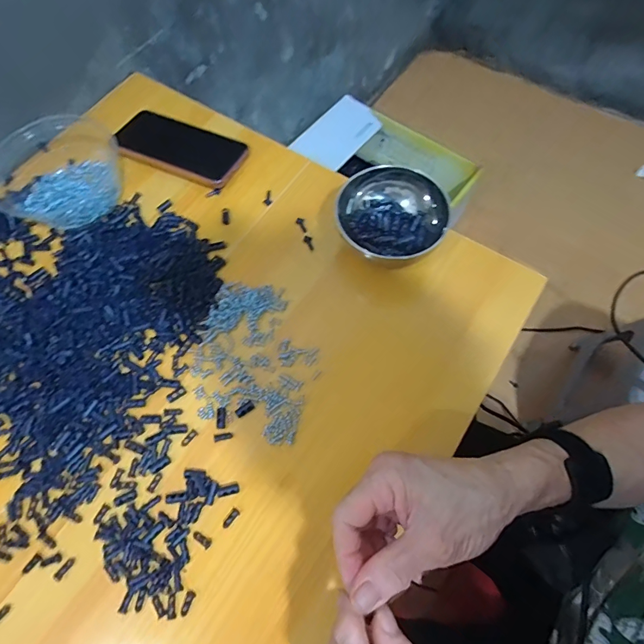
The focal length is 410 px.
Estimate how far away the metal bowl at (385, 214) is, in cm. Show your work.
Edges: (335, 214), (449, 214)
Physical size ≈ 11.8 cm
Size in pixels = 449 − 335 = 114 px
Depth = focal length × physical size ÷ size in pixels = 410 × 11.8 ÷ 114 = 42.4 cm
